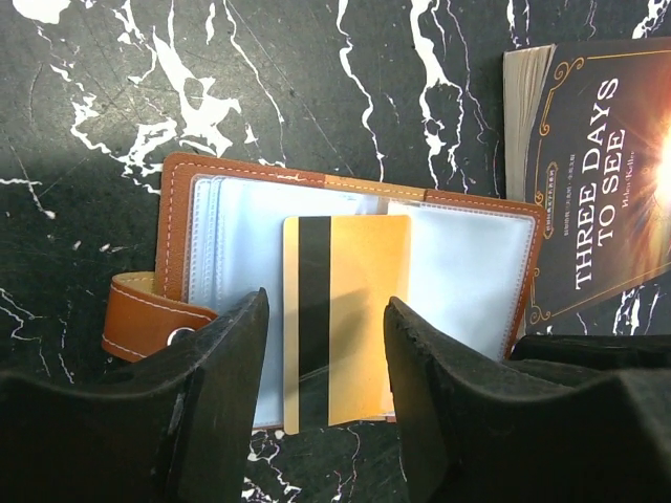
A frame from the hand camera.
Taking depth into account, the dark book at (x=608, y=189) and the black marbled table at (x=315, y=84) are 18 centimetres apart.
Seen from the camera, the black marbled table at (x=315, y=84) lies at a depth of 15 centimetres.
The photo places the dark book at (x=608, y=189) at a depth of 23 centimetres.
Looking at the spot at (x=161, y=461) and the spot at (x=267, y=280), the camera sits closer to the spot at (x=161, y=461).
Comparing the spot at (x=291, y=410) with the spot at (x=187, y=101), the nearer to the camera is the spot at (x=187, y=101).
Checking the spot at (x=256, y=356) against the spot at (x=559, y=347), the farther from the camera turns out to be the spot at (x=559, y=347).
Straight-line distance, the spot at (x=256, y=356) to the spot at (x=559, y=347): 12 centimetres.
